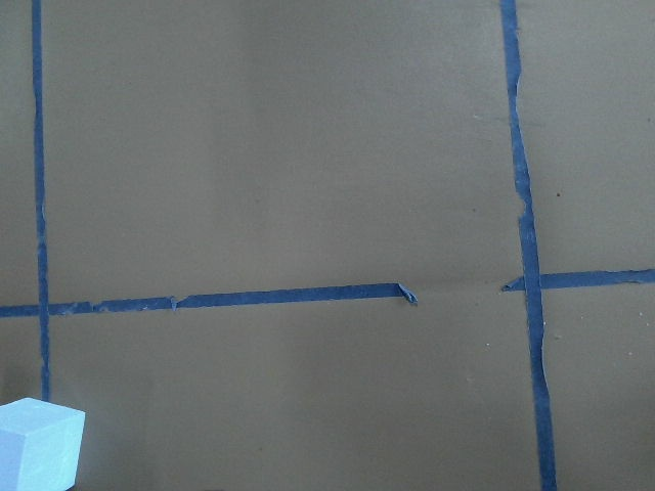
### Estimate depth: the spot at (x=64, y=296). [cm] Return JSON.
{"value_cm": 40.5}

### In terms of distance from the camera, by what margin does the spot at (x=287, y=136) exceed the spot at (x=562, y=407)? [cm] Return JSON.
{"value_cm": 5.6}

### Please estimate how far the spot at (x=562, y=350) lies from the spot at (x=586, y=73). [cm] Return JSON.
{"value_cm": 18.6}

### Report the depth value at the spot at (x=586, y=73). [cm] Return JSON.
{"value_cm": 31.8}

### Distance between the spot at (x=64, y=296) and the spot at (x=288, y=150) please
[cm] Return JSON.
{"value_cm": 23.0}

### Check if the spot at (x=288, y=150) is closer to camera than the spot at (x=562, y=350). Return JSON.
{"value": false}

